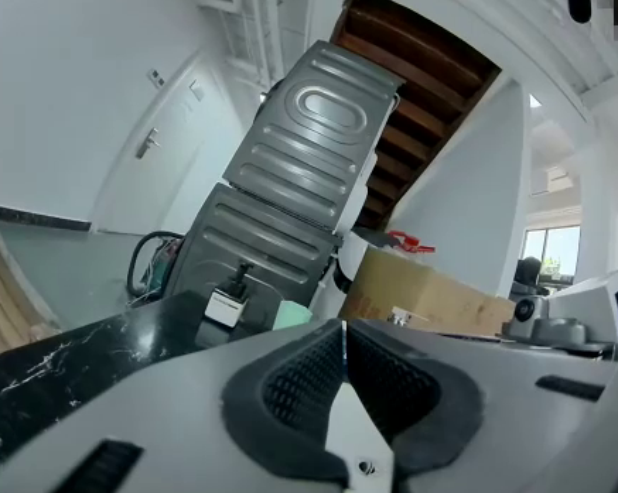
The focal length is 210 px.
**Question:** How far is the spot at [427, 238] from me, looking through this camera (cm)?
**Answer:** The depth is 154.2 centimeters.

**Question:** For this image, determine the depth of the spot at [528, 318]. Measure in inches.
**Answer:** 3.9 inches.

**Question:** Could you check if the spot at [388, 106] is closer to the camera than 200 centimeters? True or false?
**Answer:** true

